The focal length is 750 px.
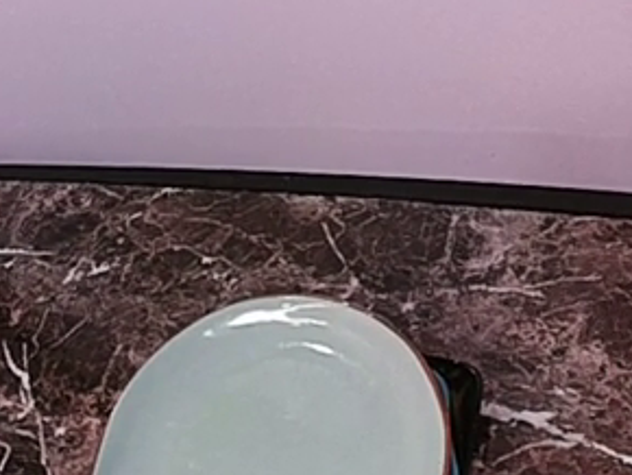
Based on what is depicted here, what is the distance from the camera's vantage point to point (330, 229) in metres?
0.530

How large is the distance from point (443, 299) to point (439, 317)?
0.013m

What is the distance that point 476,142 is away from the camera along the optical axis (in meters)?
0.504

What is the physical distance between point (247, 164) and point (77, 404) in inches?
9.29

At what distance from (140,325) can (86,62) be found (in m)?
0.215

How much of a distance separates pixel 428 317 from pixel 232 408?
14.0 cm

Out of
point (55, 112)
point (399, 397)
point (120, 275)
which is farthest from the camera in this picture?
point (55, 112)

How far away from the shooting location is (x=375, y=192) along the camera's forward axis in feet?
1.784

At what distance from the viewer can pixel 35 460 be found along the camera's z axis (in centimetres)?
47.7

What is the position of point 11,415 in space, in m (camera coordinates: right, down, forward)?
(-0.224, 0.132, 0.511)

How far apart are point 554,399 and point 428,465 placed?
0.115 metres

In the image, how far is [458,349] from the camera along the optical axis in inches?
17.36

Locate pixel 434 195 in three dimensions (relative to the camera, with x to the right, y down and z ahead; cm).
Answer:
(8.4, -3.0, 52.5)

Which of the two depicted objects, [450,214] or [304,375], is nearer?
[304,375]

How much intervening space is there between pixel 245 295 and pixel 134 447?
15.2 centimetres

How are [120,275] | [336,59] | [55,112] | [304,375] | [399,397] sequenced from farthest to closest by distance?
[55,112] > [120,275] > [336,59] > [304,375] > [399,397]

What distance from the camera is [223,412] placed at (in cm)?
39.4

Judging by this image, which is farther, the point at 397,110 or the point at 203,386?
the point at 397,110

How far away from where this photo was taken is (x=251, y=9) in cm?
47.1

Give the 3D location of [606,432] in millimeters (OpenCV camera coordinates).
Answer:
(162, 104, 381)

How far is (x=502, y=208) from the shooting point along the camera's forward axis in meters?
0.497

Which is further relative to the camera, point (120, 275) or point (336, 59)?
point (120, 275)

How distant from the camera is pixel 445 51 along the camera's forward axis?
0.450m
